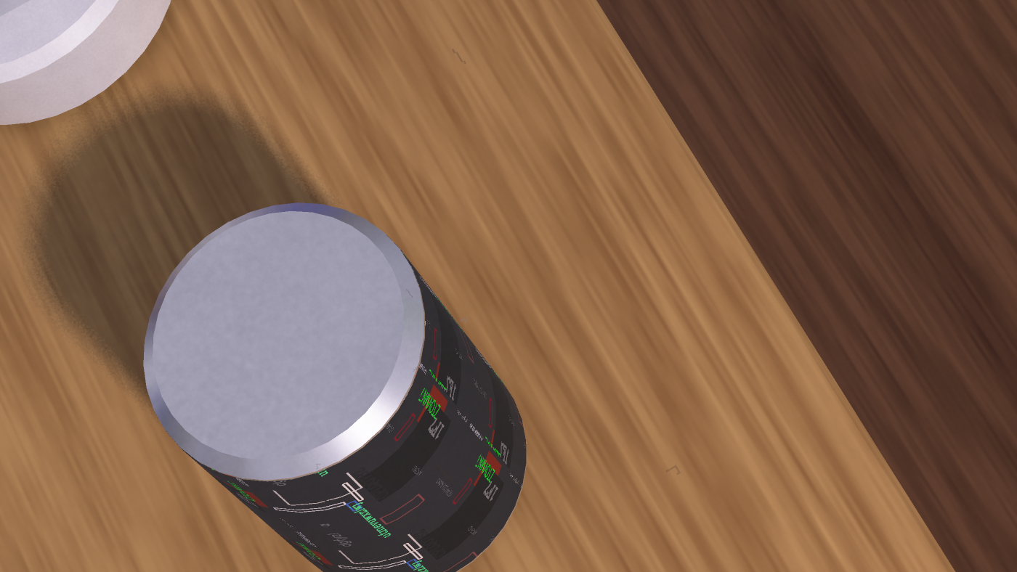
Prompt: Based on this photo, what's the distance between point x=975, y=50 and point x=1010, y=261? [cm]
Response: About 12.1 centimeters.

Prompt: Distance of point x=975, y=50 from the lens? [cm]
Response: About 151.1 centimeters.

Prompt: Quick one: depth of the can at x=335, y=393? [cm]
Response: About 70.9 centimeters.

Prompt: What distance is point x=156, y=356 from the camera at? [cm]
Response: About 72.5 centimeters.

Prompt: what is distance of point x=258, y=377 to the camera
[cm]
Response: About 71.6 centimeters.

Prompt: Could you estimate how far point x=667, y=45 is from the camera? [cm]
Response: About 155.9 centimeters.

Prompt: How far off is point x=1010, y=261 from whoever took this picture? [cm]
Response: About 146.3 centimeters.

